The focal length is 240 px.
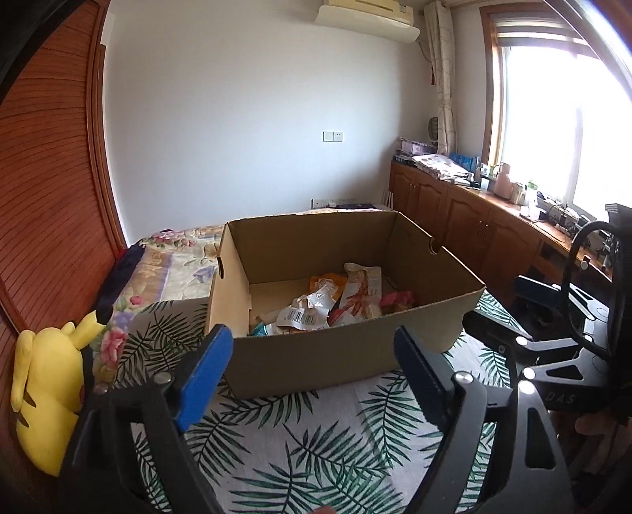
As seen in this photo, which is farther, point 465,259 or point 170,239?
point 465,259

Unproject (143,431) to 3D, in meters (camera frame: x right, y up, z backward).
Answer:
(-0.201, -0.200, -0.178)

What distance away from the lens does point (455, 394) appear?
0.07 metres

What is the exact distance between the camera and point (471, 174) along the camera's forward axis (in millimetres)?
1431

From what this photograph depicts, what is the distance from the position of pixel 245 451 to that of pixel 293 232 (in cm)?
32.4

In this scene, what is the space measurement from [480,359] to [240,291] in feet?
1.24

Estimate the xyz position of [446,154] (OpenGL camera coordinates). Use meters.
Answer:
(1.089, 0.894, -1.648)

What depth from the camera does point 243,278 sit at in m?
0.39

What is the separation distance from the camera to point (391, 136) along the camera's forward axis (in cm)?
192.4

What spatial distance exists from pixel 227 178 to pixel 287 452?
1944 millimetres

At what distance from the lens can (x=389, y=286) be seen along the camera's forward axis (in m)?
0.43

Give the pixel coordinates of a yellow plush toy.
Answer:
[47, 379]

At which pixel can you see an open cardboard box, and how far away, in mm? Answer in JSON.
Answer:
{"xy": [335, 348], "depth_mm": 211}

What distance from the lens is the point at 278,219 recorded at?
37.9 cm

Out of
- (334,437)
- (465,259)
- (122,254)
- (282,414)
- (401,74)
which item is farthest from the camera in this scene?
(401,74)

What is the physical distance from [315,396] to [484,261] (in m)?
1.44

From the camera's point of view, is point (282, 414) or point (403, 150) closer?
point (282, 414)

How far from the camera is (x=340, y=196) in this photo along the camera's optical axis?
214.7 cm

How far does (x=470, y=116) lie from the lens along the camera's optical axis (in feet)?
4.55

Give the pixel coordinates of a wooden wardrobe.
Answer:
(47, 189)

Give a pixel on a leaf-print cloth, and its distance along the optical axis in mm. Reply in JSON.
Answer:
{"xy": [316, 446], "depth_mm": 200}
